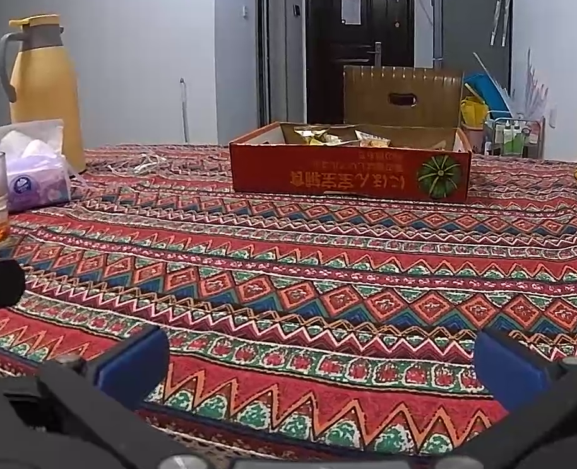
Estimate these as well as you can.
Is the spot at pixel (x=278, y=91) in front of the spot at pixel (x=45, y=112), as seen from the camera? no
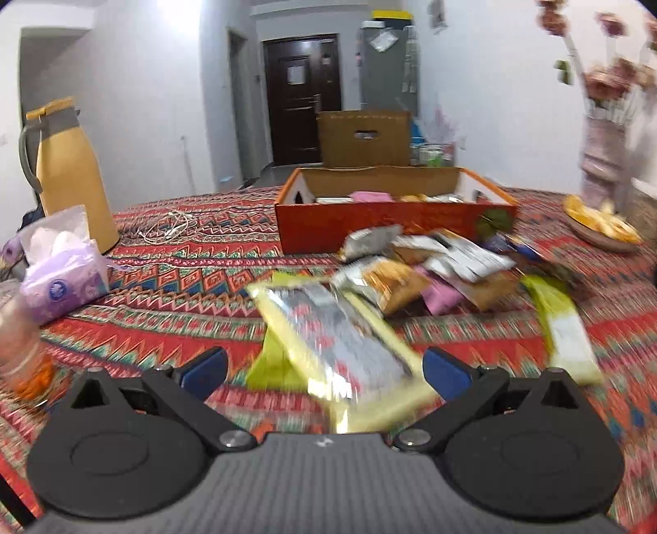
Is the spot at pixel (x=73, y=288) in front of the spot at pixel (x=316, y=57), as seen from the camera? yes
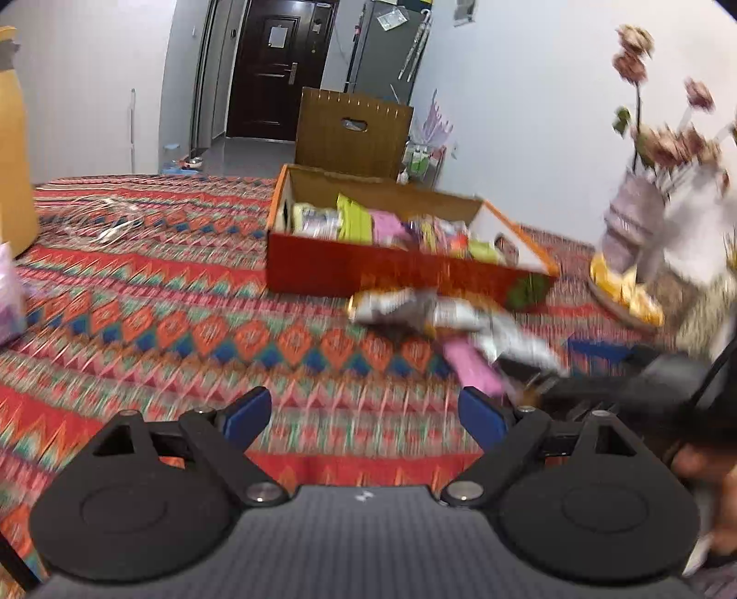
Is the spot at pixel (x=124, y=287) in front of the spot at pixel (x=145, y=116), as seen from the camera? yes
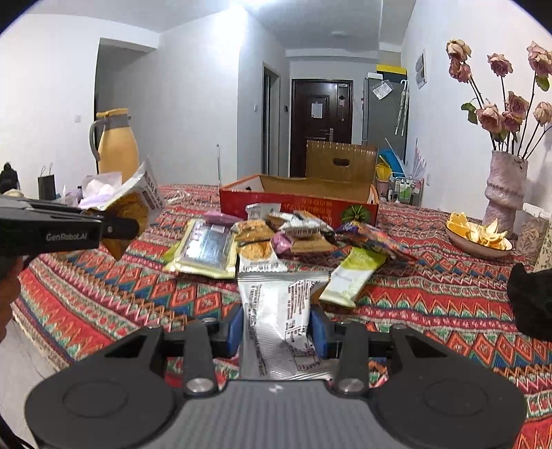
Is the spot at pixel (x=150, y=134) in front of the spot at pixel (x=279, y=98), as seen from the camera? yes
